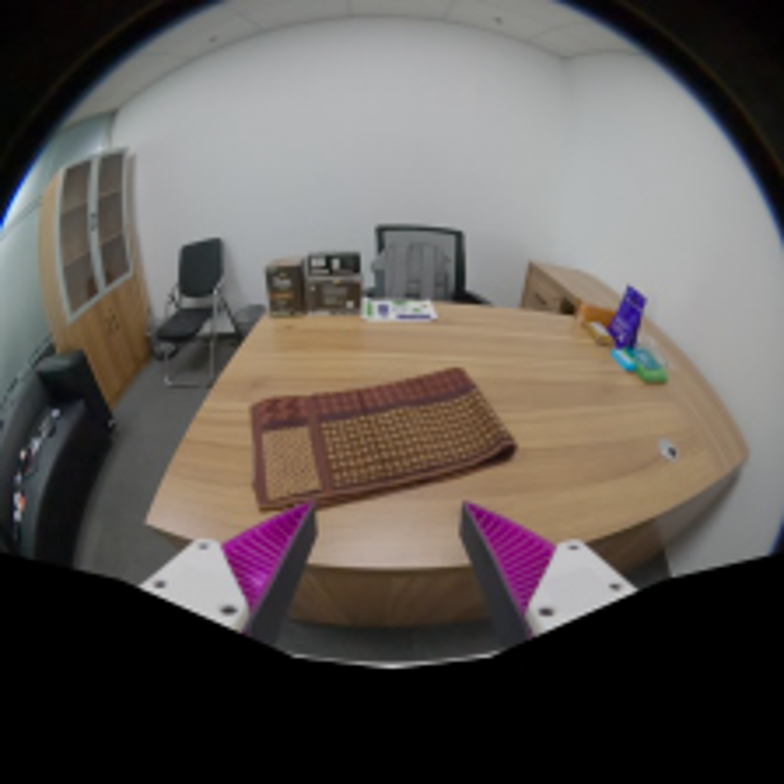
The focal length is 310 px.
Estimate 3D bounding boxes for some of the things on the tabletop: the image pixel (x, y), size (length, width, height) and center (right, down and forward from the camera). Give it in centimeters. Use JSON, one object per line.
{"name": "brown checkered cloth", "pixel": [358, 442], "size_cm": [36.4, 18.7, 2.9], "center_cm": [-2.4, 6.1, 44.4]}

